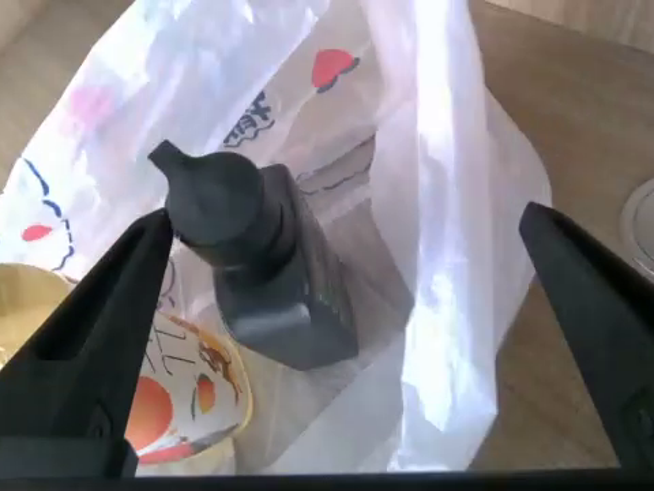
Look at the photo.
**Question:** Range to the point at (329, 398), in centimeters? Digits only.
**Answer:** 21.4

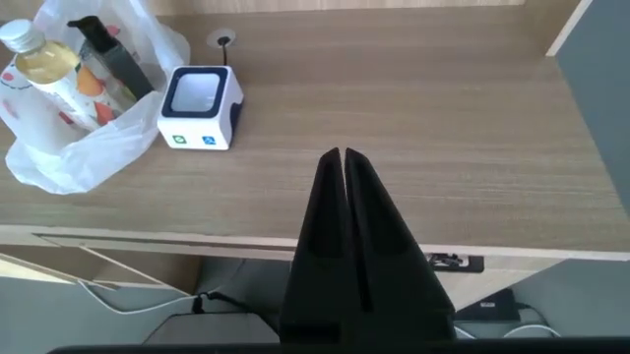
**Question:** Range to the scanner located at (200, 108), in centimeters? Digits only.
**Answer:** 43.5

